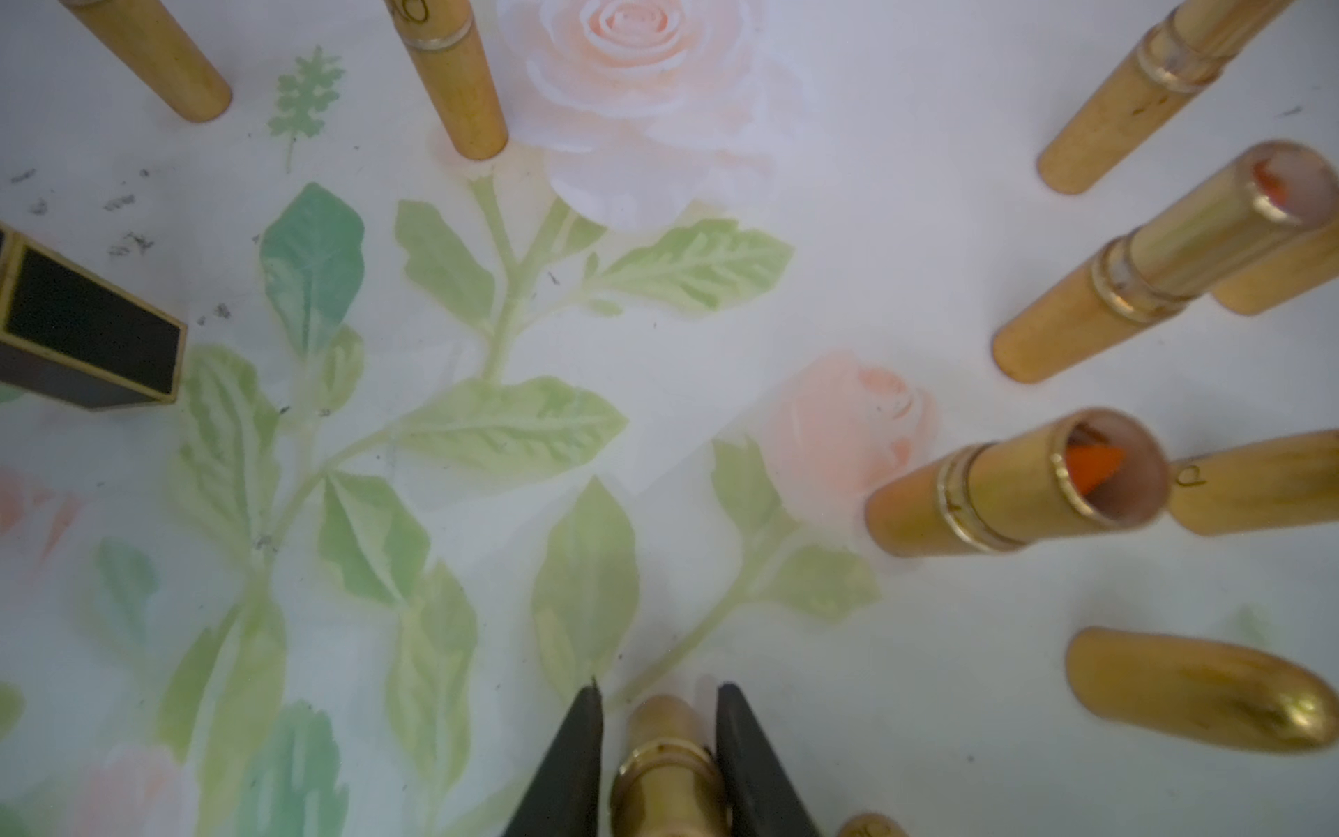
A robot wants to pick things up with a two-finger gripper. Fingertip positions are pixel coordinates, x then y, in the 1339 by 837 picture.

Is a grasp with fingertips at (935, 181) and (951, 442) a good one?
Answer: No

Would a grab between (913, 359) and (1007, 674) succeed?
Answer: Yes

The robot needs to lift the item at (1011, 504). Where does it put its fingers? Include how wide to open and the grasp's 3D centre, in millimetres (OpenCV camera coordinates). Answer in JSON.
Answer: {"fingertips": [[932, 400], [1009, 615]], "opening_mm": 41, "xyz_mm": [62, 12, 93]}

